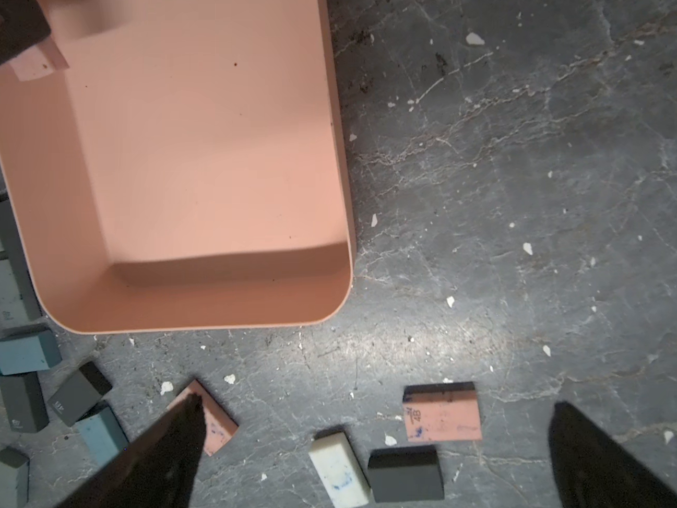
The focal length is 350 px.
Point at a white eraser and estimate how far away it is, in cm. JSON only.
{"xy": [331, 452], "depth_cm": 22.6}
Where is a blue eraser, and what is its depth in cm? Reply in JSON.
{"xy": [104, 437], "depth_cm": 25.4}
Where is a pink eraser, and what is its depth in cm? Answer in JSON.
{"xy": [219, 424], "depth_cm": 23.7}
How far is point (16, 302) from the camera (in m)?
0.246
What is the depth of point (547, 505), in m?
0.219
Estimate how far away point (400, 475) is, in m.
0.221
